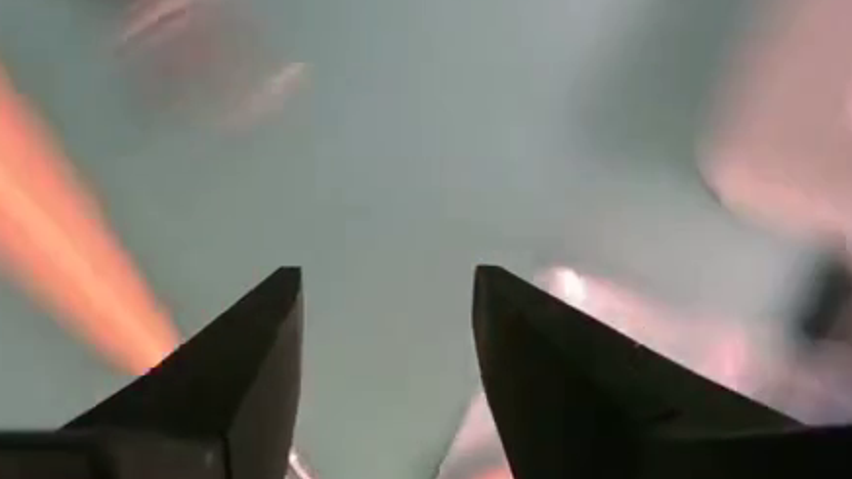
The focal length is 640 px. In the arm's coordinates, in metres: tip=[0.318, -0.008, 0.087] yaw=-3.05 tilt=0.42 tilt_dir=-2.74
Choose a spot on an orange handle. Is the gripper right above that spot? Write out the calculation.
Orange handle: pixel (16, 206)
Going straight down, the gripper lands at: (247, 177)
Error right in the image ≈ -0.066 m
Error up in the image ≈ -0.002 m
Image right, in the arm's axes = (cos(yaw), sin(yaw)) = (cos(-3.05), sin(-3.05)) = (-0.996, -0.091)
Image up, in the arm's axes = (-sin(yaw), cos(yaw)) = (0.091, -0.996)
Move = error right × image right + error up × image up = -0.066 × (-0.996, -0.091) + (-0.002) × (0.091, -0.996) = (0.066, 0.008) m
New position = tip + move = (0.318, -0.008) + (0.066, 0.008) = (0.384, 0.000) m
Length of the move = √(0.066² + 0.008²) = 0.066 m
Lined up (within 0.02 m)? 0.066 ≥ 0.02, so no
